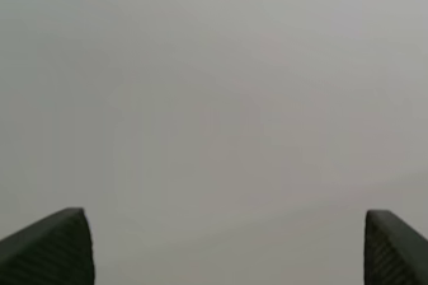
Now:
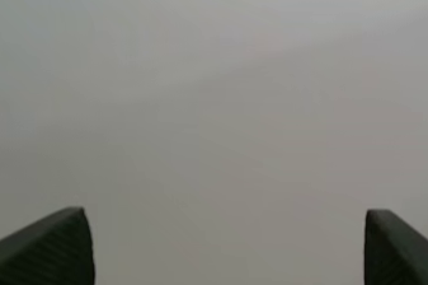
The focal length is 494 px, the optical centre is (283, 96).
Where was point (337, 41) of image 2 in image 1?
[399, 179]
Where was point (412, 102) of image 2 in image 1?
out of view
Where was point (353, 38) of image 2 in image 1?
[419, 176]
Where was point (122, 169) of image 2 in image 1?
out of view
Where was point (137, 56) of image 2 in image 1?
[180, 199]
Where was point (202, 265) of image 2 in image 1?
out of view
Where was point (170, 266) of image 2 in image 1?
out of view
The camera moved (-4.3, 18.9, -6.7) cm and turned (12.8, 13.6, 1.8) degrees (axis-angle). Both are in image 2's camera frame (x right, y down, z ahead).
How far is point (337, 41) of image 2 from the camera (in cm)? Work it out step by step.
Same point in image 1: (399, 179)
Lens distortion: small
Without the rotation = (399, 179) rotated by (-12.8, -13.6, -1.8) degrees = (287, 293)
Disparity in y = 293 - 41 = 252 px
Pixels from centre = 293 - 96 = 197 px
Depth = (focal length * move down - pixels from centre * move ahead) / disparity = (494 * 18.9 - 197 * (-6.7)) / 252 = (9336.6 - (-1319.9)) / 252 = 10656.5 / 252 = 42.3 cm
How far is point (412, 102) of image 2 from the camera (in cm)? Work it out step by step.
Same point in image 1: out of view, so can't triangulate
Estimated depth ≈ 44.5 cm
